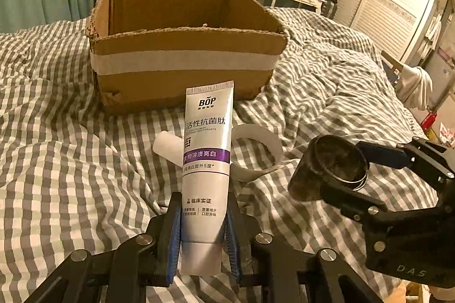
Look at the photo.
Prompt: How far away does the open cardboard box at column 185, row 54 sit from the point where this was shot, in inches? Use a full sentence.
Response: Measured from the camera, the open cardboard box at column 185, row 54 is 9.6 inches away.

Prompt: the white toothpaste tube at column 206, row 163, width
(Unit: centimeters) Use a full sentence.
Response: To grasp the white toothpaste tube at column 206, row 163, the gripper must open about 2.4 centimeters.

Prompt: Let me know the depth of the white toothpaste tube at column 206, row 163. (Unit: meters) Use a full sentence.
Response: The white toothpaste tube at column 206, row 163 sits 0.107 meters from the camera.

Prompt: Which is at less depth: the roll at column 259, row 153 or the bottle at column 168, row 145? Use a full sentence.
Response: In the depth comparison of the roll at column 259, row 153 and the bottle at column 168, row 145, the closer one is the bottle.

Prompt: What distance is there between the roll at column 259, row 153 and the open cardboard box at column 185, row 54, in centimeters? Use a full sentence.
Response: A string stretched from the roll at column 259, row 153 to the open cardboard box at column 185, row 54 would measure 17.0 centimeters.

